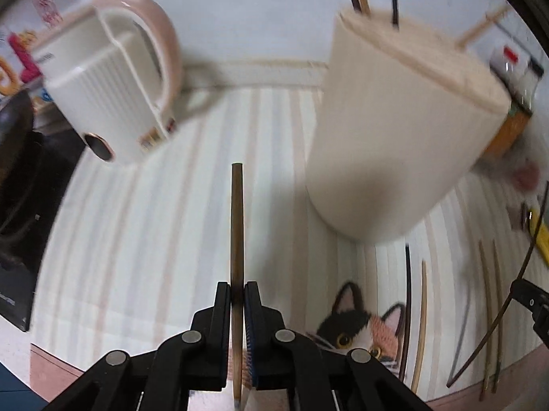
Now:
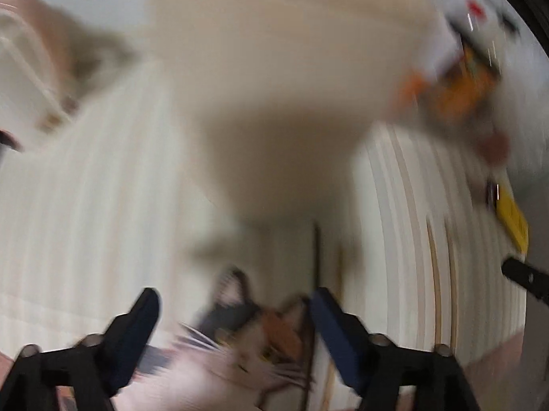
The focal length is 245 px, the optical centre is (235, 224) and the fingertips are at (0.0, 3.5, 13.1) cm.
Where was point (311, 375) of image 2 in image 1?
[404, 370]
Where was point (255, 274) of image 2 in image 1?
[362, 286]
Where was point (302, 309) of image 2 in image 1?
[399, 315]
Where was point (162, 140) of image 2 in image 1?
[273, 169]
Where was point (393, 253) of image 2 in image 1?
[458, 269]
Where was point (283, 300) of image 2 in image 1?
[384, 307]
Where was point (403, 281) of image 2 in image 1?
[465, 292]
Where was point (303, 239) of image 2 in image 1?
[398, 257]
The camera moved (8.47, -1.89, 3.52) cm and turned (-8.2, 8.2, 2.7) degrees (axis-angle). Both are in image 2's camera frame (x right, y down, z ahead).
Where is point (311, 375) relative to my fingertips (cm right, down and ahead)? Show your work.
In image 1: (404, 370)
Lens distortion: too large to triangulate
Depth by eye: about 18.6 cm
Right of the camera: about 7.0 cm
Down from the camera: about 13.9 cm
From the fingertips = (right, down, depth) - fingertips = (7.0, 13.9, 18.6) - (0.0, 3.5, 13.1) = (7.0, 10.4, 5.5) cm
Between the fingers? no
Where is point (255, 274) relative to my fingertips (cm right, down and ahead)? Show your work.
In image 1: (362, 286)
Lens distortion: too large to triangulate
Depth by eye: about 21.3 cm
Right of the camera: about 1.7 cm
Down from the camera: about 4.5 cm
From the fingertips = (right, down, depth) - fingertips = (1.7, 4.5, 21.3) - (0.0, 3.5, 13.1) = (1.7, 1.0, 8.2) cm
Between the fingers? no
